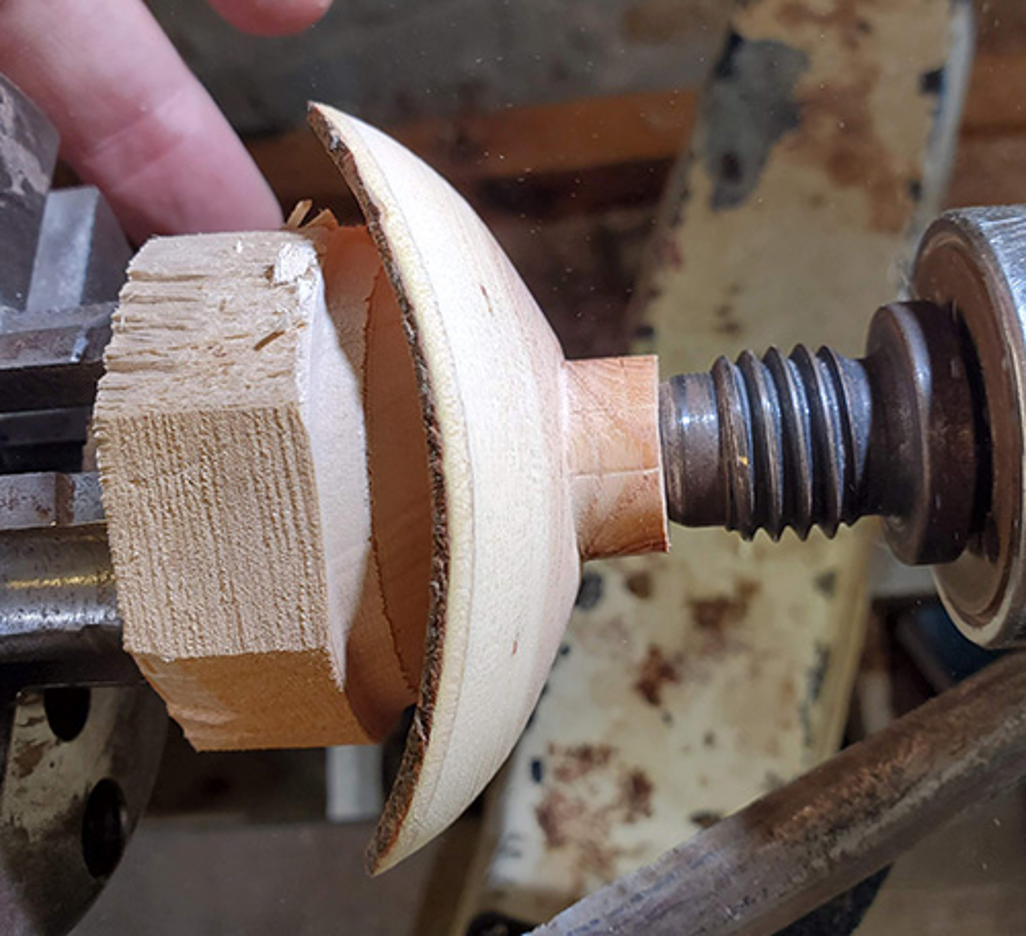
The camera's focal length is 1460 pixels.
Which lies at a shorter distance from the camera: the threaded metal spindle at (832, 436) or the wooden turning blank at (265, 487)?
Looks like the wooden turning blank.
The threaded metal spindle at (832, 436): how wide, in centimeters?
Best guess: 2.0 centimeters.
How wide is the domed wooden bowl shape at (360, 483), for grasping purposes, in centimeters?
About 7.1 centimeters across.
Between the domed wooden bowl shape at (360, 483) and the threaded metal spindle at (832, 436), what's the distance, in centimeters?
Roughly 5.2 centimeters.
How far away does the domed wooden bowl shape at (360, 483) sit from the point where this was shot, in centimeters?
Estimated at 14.1 centimeters.
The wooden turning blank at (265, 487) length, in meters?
0.048 meters.
